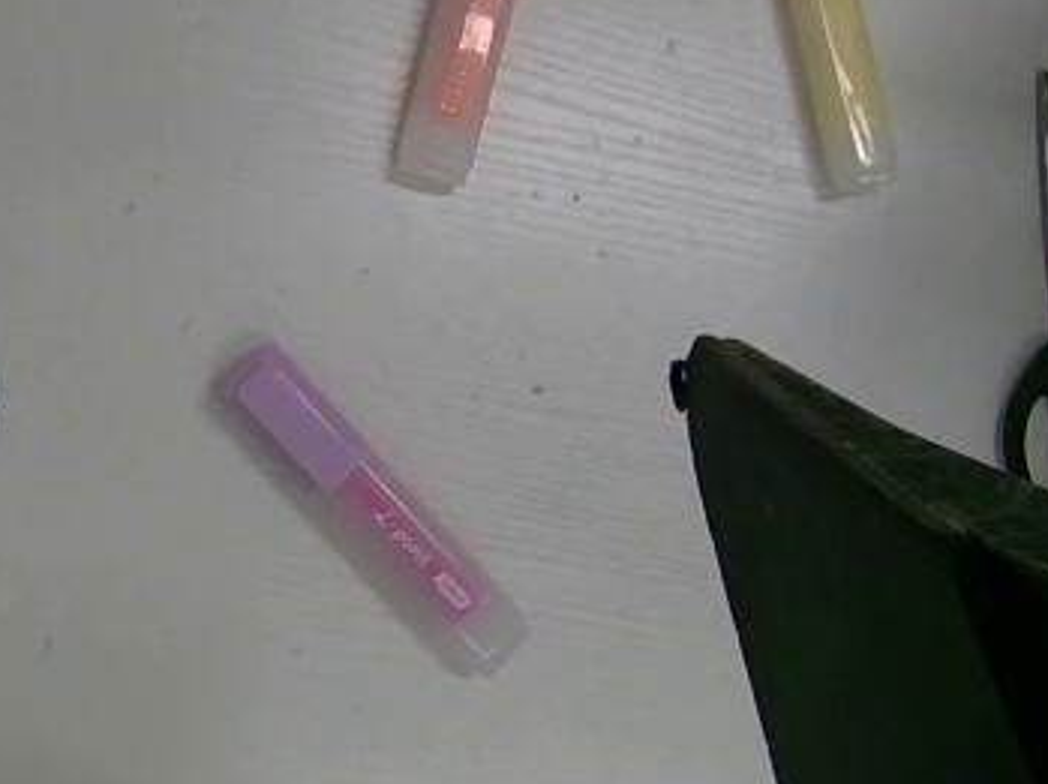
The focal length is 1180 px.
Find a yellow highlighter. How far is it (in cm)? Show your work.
Location: (824, 19)
Opposite edges: (788, 29), (862, 13)
Size in pixels = √((862 - 788)² + (29 - 13)²) = 76 px
Real size ≈ 2.4 cm
Depth = focal length × real size / size in pixels = 1180 × 2.4 / 76 = 37.3 cm
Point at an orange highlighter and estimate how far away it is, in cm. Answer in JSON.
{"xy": [475, 7], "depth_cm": 36.5}
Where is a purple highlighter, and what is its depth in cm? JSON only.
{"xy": [370, 509], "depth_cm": 34.2}
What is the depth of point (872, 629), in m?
0.096
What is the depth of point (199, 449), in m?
0.348
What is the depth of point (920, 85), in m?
0.404
